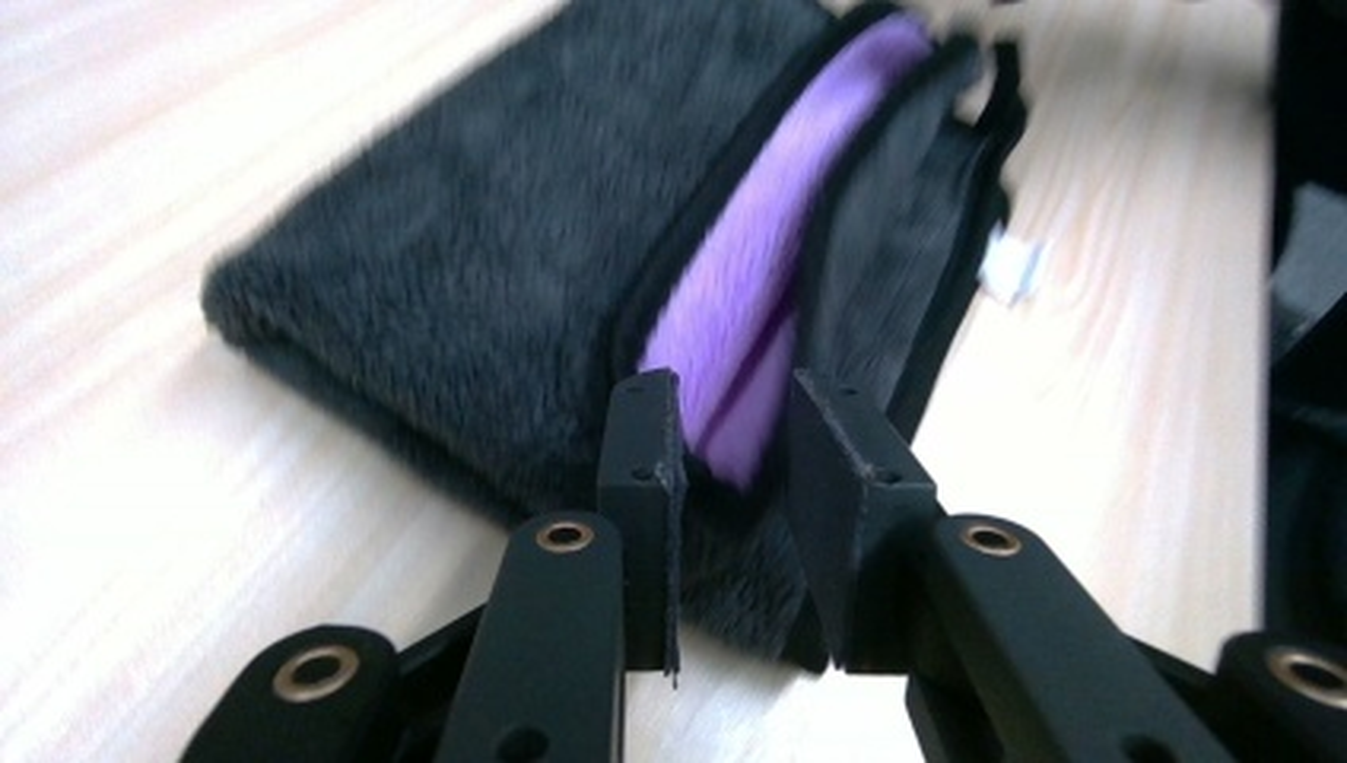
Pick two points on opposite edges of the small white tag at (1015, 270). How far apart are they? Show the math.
Actual span ~ 2.0 cm
Edges: (985, 256), (1040, 282)
Apparent span = sqrt((1040 - 985)**2 + (282 - 256)**2) = 61 px
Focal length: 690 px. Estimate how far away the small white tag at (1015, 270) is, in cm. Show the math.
Distance from the camera = focal length * actual span / apparent span = 690 * 2.0 / 61 = 22.6 cm
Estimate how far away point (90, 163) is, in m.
0.177
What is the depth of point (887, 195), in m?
0.188
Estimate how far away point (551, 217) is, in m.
0.177
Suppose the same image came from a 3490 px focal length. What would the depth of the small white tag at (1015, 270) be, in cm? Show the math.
Distance from the camera = focal length * actual span / apparent span = 3490 * 2.0 / 61 = 114.4 cm
